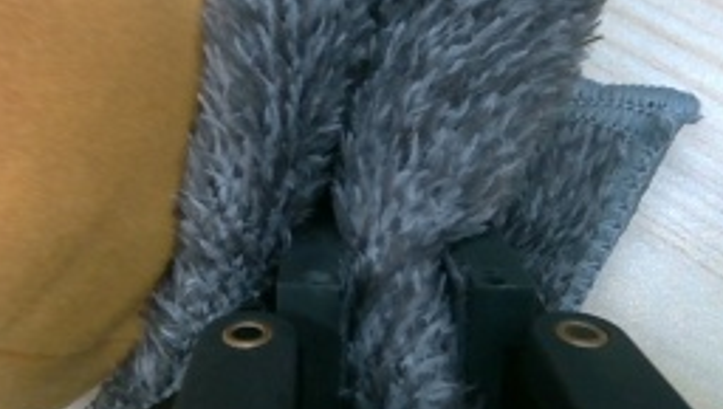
**What depth would a depth sensor at the camera report for the shaggy microfibre cloth near (436, 57)?**
8.3 centimetres

**Out of the spot at (114, 317) and the spot at (216, 376), which is closer in?**
The spot at (216, 376)

**Which object, the spot at (24, 232) or the spot at (662, 356), has more distance to the camera?**
The spot at (662, 356)

**From the camera's point of view, which is nearer: the spot at (608, 12) or the spot at (374, 243)?**
The spot at (374, 243)

**Please tell me the depth of the spot at (128, 74) as seen from the camera.**
9.0 centimetres

**distance the spot at (114, 317) and the shaggy microfibre cloth near (436, 57)**
6.0 centimetres

